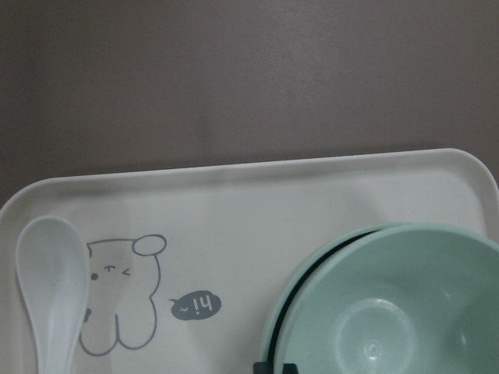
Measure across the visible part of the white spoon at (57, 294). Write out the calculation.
Real size ≈ 3.2 cm
Edge pixels: (23, 294), (87, 294)
Apparent size = 87 − 23 = 64 px
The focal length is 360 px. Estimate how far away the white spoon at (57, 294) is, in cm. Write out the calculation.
Distance = focal length × real size / apparent size = 360 × 3.2 / 64 = 18.0 cm
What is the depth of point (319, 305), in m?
0.189
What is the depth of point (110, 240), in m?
0.210
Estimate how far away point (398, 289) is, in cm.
19.7
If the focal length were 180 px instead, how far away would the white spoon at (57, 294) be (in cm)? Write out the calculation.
Distance = focal length × real size / apparent size = 180 × 3.2 / 64 = 9.0 cm
